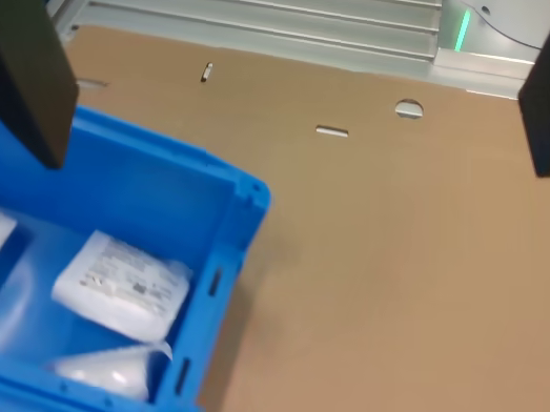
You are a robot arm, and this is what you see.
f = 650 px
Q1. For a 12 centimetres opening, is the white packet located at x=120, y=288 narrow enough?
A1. Yes

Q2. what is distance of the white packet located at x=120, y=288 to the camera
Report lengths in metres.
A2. 0.393 metres

